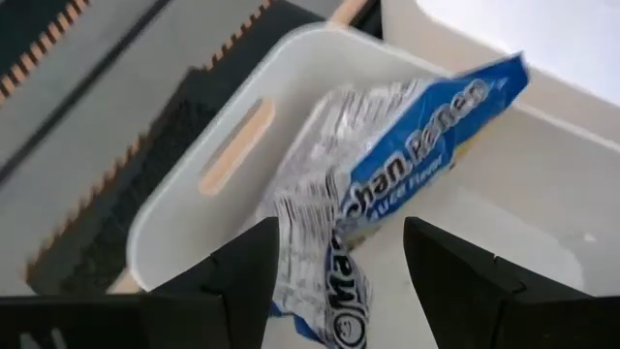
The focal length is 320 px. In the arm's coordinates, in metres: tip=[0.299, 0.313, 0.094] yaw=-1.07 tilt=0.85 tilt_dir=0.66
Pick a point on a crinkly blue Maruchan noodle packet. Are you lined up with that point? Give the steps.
Crinkly blue Maruchan noodle packet: at (388, 184)
Spot straight below the gripper: (342, 234)
Offset right in the picture ≈ 0.018 m
Offset up in the picture ≈ 0.021 m
Picture right, in the arm's axes = (cos(yaw), sin(yaw)) = (cos(-1.07), sin(-1.07)) = (0.480, -0.877)
Picture up, in the arm's axes = (-sin(yaw), cos(yaw)) = (0.877, 0.480)
Move = offset right * picture right + offset up * picture up = 0.018 * (0.480, -0.877) + 0.021 * (0.877, 0.480) = (0.027, -0.006) m
Goal = tip + move = (0.299, 0.313) + (0.027, -0.006) = (0.326, 0.307) m
Distance to move = sqrt(0.027^2 + (-0.006)^2) = 0.028 m
Lined up (within 0.02 m)? 0.028 >= 0.02, so no
